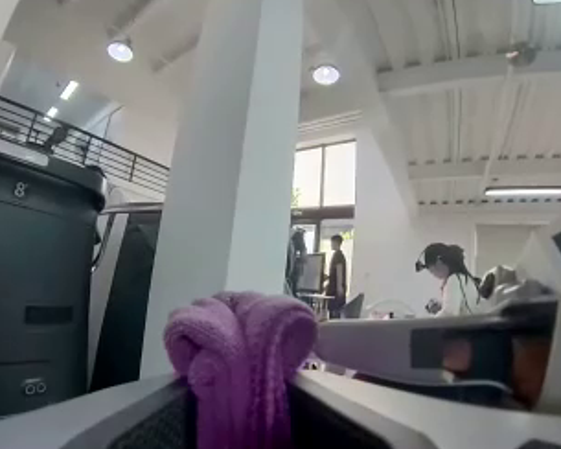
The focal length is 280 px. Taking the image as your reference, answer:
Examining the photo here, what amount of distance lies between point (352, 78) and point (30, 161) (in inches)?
80.82

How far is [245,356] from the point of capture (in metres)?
0.089

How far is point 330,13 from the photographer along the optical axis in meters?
1.391

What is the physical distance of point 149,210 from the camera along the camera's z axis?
0.834 m

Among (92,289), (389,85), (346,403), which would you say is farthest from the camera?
(389,85)

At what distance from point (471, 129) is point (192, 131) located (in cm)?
319.5

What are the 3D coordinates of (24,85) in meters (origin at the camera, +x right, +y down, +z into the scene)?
(-4.377, -2.567, 3.399)

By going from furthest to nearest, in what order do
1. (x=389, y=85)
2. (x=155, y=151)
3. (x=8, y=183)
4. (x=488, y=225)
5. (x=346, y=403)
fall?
(x=155, y=151), (x=488, y=225), (x=389, y=85), (x=8, y=183), (x=346, y=403)

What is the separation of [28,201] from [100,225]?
503 mm

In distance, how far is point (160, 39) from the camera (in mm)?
4123

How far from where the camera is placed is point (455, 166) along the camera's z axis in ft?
11.382

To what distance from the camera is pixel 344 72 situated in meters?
1.867

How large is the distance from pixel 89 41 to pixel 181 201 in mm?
5769

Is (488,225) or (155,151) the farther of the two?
(155,151)

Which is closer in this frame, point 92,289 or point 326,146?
point 92,289

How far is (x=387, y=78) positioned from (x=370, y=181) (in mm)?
3591

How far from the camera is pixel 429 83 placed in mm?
1948

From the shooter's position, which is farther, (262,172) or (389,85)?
(389,85)

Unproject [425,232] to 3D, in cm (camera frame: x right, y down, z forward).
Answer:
(269.6, 13.6, 499.5)

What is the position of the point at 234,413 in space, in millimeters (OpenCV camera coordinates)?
(-14, 65, 83)

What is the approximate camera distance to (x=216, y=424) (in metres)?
0.082

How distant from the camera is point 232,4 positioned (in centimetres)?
66.7

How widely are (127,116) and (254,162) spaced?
18.727ft
